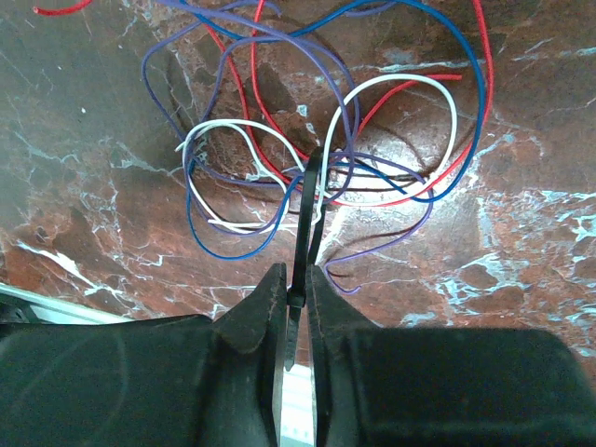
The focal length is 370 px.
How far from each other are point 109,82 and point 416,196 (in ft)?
0.589

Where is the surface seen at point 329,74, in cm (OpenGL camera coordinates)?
(1.3, 6.7, -16.1)

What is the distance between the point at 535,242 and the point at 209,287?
21.6cm

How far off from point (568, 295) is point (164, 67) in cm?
24.2

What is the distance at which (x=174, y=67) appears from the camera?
0.186 m

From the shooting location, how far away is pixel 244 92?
0.182m

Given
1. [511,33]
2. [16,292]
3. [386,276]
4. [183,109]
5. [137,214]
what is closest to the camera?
[511,33]

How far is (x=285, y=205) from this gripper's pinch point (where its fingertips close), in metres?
0.065

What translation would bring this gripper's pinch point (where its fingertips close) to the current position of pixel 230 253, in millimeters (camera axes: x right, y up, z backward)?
(-43, -1, -104)

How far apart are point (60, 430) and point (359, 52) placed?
16.2 centimetres

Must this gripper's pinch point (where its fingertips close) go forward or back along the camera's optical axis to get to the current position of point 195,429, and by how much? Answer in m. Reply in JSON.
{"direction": "back", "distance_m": 0.111}

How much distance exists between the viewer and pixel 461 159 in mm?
167

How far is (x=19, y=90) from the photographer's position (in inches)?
8.96

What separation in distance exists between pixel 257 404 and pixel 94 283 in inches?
12.94

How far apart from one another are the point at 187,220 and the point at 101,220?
8.0 cm

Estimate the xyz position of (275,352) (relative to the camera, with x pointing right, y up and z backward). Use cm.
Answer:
(-0.6, -3.2, -9.2)

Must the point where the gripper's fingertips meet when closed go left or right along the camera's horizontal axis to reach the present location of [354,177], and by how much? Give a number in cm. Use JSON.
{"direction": "right", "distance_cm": 3.4}

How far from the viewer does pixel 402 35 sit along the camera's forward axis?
0.482 ft

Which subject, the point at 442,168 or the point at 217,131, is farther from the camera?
the point at 217,131

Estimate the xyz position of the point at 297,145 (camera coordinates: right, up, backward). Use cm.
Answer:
(-0.1, 4.2, -19.0)

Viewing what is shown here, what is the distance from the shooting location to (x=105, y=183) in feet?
0.825

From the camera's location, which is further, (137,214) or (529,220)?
(137,214)

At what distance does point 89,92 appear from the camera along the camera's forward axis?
211 millimetres

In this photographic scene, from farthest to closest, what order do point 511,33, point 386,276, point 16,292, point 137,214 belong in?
1. point 16,292
2. point 137,214
3. point 386,276
4. point 511,33

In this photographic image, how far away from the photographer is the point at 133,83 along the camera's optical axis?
19.9 cm

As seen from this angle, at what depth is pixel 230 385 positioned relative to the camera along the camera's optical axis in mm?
47

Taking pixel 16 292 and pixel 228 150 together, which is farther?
pixel 16 292
